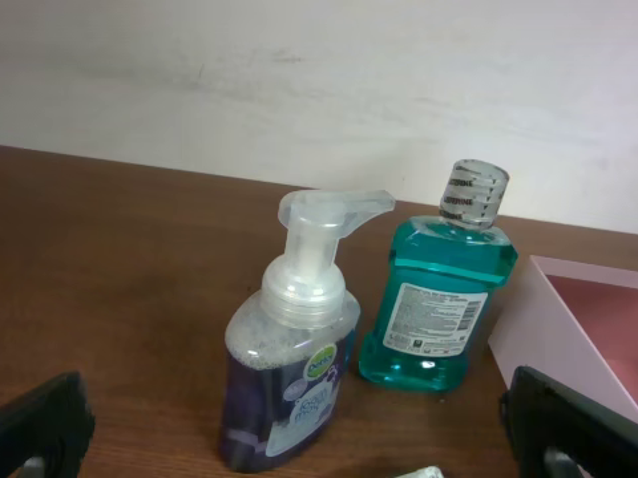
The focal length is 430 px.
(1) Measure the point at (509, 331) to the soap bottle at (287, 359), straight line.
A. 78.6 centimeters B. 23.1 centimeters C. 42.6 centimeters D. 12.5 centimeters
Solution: B. 23.1 centimeters
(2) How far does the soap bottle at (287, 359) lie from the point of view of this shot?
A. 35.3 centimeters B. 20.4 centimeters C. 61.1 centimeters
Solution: B. 20.4 centimeters
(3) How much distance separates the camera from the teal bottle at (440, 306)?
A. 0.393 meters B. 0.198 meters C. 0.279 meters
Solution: C. 0.279 meters
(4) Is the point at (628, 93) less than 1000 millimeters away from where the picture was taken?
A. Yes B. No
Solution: A. Yes
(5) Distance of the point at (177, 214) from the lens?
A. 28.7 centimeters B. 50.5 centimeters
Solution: B. 50.5 centimeters
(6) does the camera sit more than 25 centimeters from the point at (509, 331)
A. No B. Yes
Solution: B. Yes
